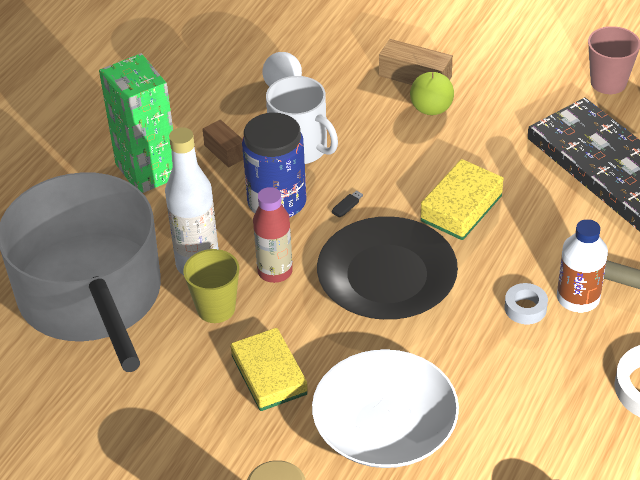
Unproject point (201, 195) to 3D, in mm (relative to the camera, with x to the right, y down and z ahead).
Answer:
(-151, -57, 1886)

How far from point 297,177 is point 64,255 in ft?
1.10

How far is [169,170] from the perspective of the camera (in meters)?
2.10

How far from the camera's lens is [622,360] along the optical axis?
1834 millimetres

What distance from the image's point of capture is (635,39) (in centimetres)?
219.1

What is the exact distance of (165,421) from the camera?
71.63 inches

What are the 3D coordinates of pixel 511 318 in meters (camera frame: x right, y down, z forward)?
(0.249, 0.102, 1.916)

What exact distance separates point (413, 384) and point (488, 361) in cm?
10.8

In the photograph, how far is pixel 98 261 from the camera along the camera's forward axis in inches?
78.95

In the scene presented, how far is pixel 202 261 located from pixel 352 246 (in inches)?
8.47

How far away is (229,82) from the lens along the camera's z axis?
2264 mm

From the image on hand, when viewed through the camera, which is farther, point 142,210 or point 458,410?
point 142,210

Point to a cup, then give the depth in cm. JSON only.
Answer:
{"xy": [213, 284], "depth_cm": 194.7}

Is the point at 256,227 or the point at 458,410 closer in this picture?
the point at 458,410

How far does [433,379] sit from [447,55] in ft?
2.00

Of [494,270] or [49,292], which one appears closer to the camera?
[49,292]

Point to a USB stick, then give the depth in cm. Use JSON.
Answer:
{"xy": [347, 204], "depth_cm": 206.2}

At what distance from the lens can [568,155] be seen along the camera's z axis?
2.09m

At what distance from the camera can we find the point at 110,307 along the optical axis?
5.850ft
